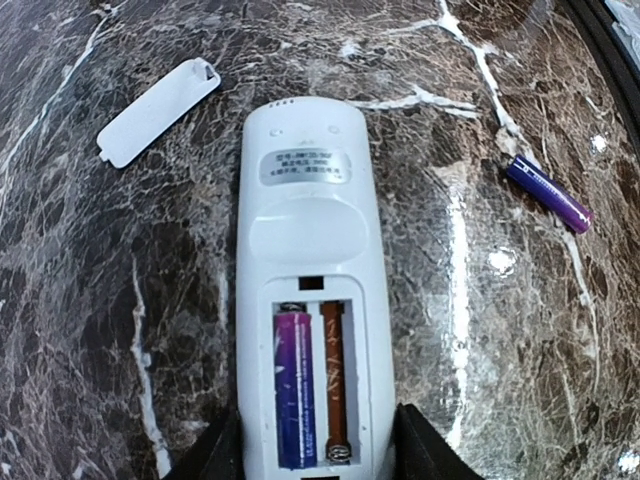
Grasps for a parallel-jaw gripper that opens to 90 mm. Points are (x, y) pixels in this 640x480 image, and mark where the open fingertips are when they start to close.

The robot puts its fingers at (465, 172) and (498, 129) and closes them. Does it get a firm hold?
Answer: No

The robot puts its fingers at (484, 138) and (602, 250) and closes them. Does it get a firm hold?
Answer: Yes

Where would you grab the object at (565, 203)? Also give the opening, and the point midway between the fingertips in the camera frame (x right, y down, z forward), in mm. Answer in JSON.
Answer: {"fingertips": [[534, 226], [556, 174]], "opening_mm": 32, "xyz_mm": [96, -18, 118]}

